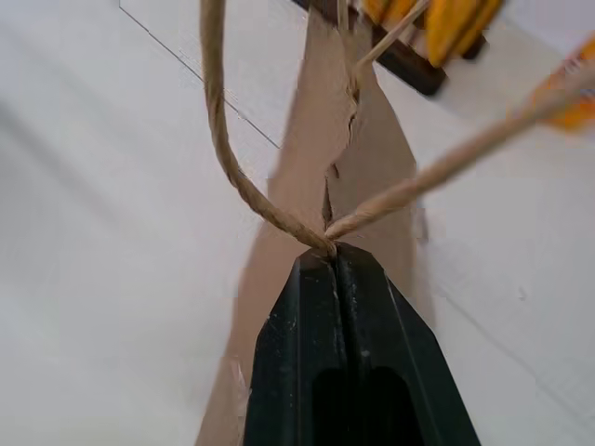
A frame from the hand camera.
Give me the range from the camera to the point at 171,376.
About 21 cm from the camera.

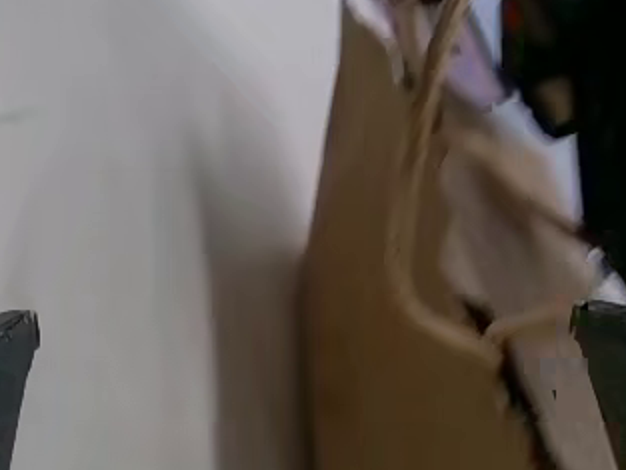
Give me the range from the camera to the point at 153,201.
About 25 cm from the camera.

